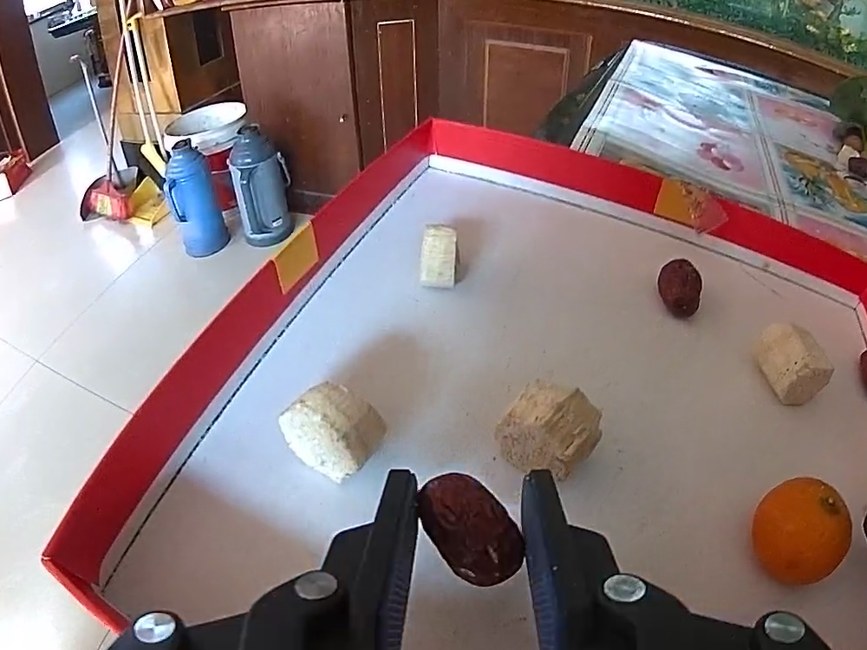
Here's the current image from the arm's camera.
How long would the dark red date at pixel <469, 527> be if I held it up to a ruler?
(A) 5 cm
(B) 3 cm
B
